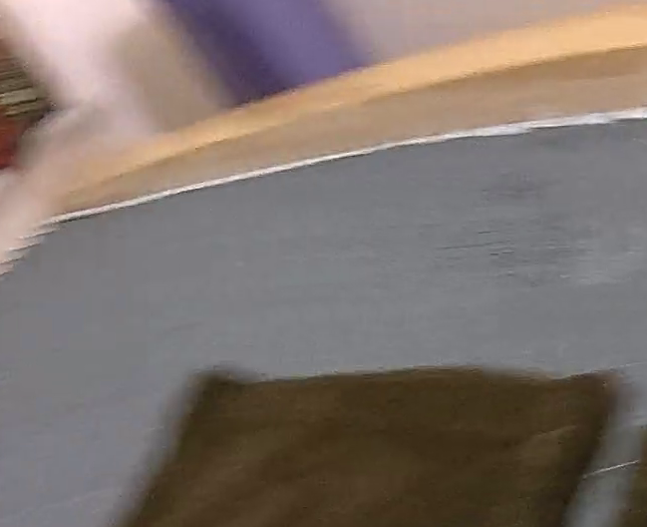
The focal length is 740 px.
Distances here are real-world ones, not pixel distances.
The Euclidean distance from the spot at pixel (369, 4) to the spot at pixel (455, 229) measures 0.715 m.
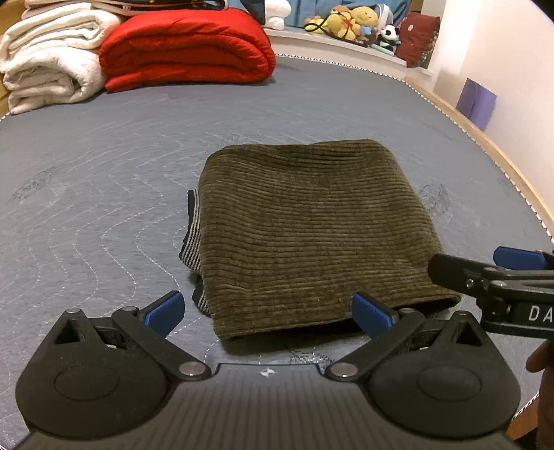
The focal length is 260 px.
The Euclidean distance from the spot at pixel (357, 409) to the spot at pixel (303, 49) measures 1.434 m.
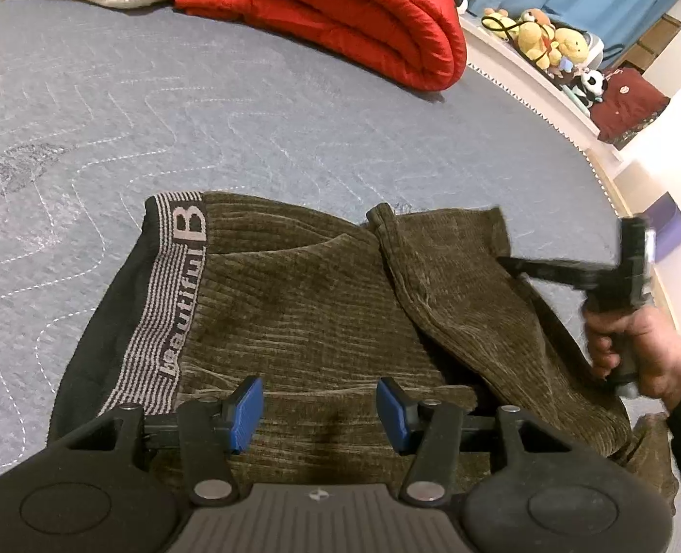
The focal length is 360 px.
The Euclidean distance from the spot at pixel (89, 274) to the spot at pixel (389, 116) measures 0.506 m.
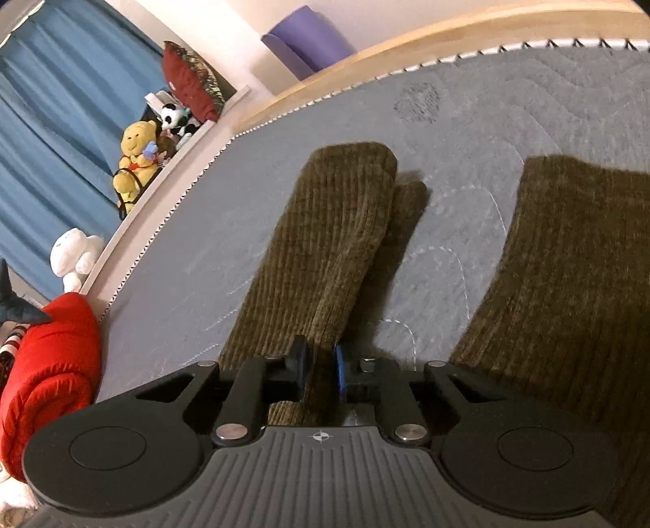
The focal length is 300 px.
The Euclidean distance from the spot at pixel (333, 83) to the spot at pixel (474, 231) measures 0.503 m.
